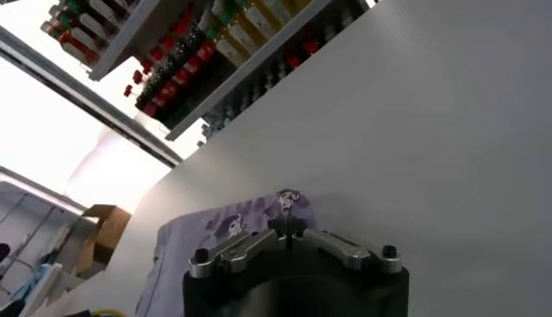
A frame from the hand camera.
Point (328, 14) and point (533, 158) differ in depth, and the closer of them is point (533, 158).
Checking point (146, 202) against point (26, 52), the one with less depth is point (146, 202).
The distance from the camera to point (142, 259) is 47.9 cm.
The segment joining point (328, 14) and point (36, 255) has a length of 276.0 cm.
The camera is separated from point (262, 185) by 34.6 cm.
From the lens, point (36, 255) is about 226.2 cm away.
